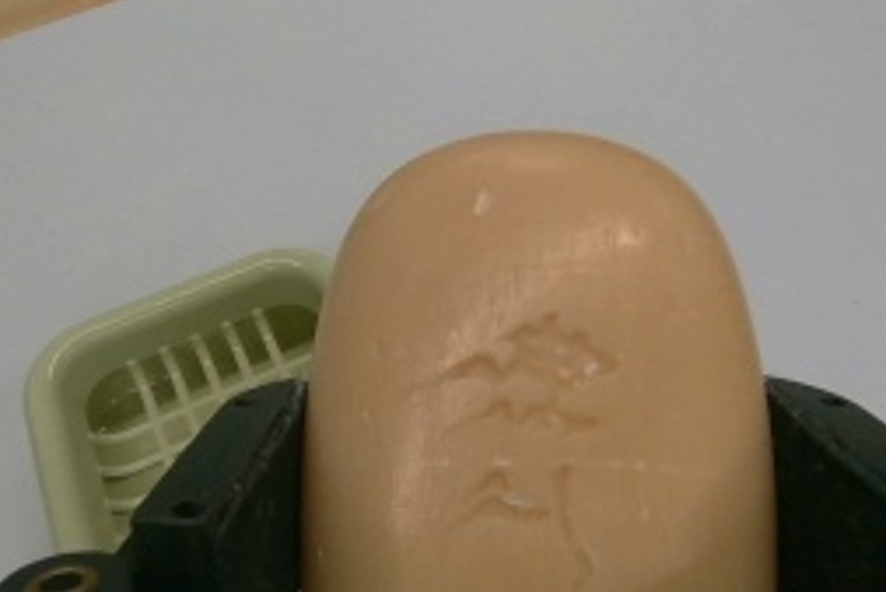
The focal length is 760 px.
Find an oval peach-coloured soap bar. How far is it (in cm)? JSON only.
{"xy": [537, 464], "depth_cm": 7.7}
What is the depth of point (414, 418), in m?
0.079
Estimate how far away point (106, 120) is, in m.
0.274
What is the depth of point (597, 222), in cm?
8.5
